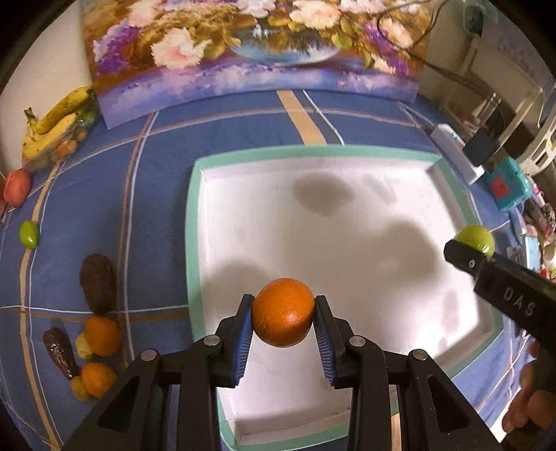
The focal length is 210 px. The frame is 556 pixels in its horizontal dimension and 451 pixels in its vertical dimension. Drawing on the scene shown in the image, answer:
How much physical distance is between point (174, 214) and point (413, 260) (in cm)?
23.0

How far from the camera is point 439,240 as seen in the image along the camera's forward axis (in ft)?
0.62

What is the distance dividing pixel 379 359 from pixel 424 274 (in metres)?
0.15

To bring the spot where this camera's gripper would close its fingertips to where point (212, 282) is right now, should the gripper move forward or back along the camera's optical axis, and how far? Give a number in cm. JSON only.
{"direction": "forward", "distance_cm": 2.6}

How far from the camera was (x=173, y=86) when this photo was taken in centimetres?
22.4

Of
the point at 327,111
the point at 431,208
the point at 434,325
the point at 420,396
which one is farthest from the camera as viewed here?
the point at 327,111

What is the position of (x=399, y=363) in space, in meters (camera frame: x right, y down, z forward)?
(0.046, 0.046, 0.063)

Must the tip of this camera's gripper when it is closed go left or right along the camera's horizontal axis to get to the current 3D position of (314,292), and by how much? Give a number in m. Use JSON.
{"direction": "right", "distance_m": 0.026}

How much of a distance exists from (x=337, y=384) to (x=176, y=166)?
23.3 cm

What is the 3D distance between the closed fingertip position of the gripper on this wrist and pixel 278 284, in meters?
0.03

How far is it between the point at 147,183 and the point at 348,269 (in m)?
0.22

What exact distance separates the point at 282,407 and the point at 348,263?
12.8 centimetres

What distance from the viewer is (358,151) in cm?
19.2

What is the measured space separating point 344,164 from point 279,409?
23.1cm

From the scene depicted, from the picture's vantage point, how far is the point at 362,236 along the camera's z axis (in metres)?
0.18

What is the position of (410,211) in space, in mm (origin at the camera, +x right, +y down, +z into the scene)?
(140, -34, 198)

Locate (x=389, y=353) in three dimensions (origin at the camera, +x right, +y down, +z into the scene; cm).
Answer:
(4.4, 4.4, 7.0)

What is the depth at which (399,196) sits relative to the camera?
0.669 ft

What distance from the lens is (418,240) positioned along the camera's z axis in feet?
0.61

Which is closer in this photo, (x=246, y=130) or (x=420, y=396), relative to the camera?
(x=420, y=396)

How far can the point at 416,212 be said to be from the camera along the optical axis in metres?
0.20

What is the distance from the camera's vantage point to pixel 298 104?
0.843ft

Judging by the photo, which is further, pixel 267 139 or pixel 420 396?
pixel 267 139

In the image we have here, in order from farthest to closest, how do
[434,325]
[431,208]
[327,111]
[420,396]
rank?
[327,111] > [431,208] > [434,325] > [420,396]

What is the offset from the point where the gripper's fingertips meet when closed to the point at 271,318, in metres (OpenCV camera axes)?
(-0.004, 0.000, -0.037)

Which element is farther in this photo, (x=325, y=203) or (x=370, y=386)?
(x=325, y=203)

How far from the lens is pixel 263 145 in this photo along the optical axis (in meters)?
0.21
